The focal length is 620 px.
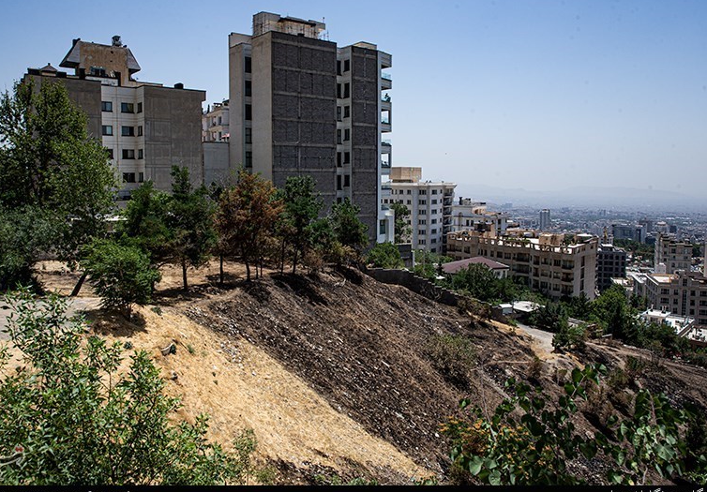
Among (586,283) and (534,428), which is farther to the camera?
(586,283)

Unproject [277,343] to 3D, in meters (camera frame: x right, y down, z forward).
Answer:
(-2.01, 2.56, 16.29)

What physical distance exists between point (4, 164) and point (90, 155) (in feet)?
14.4

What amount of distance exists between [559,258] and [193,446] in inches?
2495

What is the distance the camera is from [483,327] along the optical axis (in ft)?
84.3

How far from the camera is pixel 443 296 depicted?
27.6m

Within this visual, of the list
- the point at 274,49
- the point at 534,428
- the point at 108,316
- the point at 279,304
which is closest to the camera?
the point at 534,428

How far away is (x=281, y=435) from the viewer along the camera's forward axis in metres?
11.4

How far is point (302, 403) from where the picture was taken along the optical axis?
1350 cm

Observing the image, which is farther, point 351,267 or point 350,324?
point 351,267

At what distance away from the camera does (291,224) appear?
71.5 feet

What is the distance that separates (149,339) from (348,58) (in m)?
29.5

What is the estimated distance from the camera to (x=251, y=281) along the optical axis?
2020cm

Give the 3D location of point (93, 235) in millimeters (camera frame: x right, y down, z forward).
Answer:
(-6817, -270, 16190)

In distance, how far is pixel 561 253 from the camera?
6463cm

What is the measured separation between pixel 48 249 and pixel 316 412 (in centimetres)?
886

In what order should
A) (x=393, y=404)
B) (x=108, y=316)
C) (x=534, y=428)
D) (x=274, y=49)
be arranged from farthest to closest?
(x=274, y=49), (x=393, y=404), (x=108, y=316), (x=534, y=428)

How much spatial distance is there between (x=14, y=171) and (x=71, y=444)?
16.5 meters

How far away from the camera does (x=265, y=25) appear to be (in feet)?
122

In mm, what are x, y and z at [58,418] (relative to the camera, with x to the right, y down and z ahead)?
(-2529, 1480, 5293)

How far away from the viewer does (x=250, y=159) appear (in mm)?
36743

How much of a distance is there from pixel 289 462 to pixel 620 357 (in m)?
21.8

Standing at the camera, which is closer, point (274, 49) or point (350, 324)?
point (350, 324)
